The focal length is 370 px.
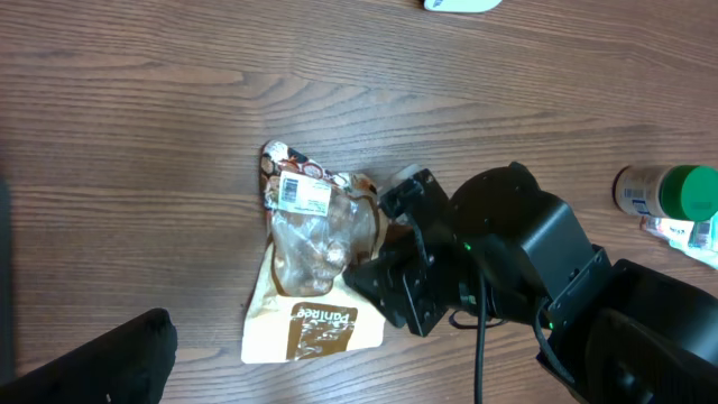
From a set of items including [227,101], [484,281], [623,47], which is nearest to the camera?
[484,281]

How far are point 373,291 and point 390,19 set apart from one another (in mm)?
288

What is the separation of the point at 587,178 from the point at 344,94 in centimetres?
33.9

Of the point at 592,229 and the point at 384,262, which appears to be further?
the point at 592,229

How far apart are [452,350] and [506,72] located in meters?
0.346

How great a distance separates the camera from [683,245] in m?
0.506

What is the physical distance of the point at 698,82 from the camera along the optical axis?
0.511 m

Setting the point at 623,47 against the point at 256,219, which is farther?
the point at 623,47

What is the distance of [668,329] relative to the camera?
0.615 feet

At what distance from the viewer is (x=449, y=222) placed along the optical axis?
23.4 centimetres

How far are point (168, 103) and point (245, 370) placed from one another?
0.286 metres

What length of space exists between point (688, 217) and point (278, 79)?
19.17 inches

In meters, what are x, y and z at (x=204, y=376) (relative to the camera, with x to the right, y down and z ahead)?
(-0.164, 0.182, 0.380)

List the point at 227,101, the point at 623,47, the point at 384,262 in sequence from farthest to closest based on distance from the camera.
the point at 623,47, the point at 227,101, the point at 384,262

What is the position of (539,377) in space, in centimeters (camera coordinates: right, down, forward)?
(24.0, 23.5, 48.7)

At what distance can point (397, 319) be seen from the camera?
321 mm

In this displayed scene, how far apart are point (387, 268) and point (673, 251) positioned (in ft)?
1.598

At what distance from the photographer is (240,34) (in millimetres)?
360

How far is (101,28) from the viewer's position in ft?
1.084

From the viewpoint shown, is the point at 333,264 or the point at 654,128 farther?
the point at 654,128

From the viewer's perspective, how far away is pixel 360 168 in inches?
15.78

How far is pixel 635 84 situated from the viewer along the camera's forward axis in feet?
1.592

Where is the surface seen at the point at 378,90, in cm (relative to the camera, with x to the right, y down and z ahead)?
(1.9, -12.3, 39.9)
